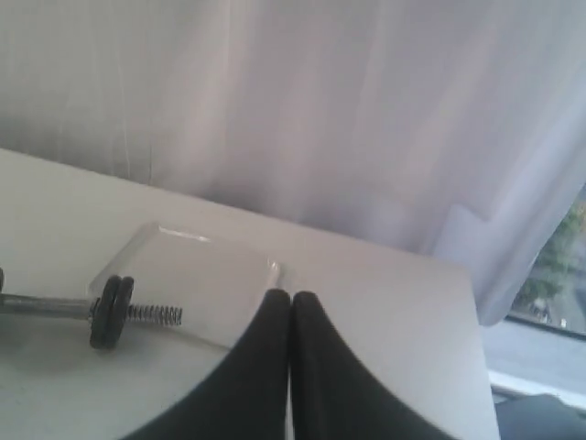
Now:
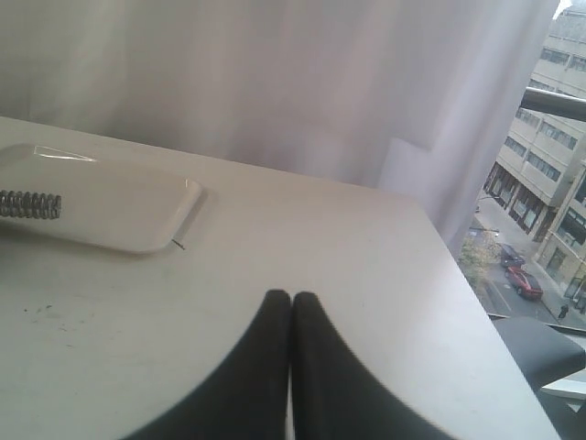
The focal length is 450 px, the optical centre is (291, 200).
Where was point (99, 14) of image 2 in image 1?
[210, 109]
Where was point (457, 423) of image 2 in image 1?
out of view
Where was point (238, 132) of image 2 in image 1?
[317, 200]
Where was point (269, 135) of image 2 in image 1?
[343, 204]
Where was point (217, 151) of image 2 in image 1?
[299, 212]
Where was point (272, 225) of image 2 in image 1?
[338, 309]
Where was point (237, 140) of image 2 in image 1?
[316, 206]
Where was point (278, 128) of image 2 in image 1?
[351, 201]
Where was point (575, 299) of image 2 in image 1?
out of view
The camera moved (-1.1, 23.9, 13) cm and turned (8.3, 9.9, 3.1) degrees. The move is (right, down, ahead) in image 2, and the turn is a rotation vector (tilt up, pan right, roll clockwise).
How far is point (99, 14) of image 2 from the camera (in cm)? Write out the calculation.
In image 1: (210, 109)
Lens distortion: small
Without the rotation = (210, 109) rotated by (-8.3, -9.9, -3.1) degrees = (125, 180)
Shift in y = 180 - 14 = 166 px
Pixels from centre = 180 - 200 = -20 px
Depth = (focal length × move down - pixels from centre × move ahead) / shift = (450 × 23.9 - (-20) × 13) / 166 = (10755 - (-260)) / 166 = 11015 / 166 = 66.4 cm
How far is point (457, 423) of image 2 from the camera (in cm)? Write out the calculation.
In image 1: out of view, so can't triangulate
Estimated depth ≈ 32.5 cm
